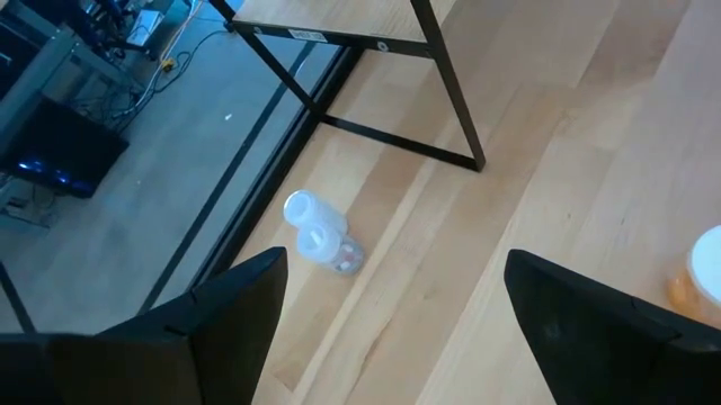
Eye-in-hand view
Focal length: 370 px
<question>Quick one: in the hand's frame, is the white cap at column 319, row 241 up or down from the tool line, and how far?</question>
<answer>7.1 centimeters down</answer>
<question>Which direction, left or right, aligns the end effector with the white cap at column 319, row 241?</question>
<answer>Left</answer>
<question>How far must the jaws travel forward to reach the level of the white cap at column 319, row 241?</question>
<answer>16.9 centimeters</answer>
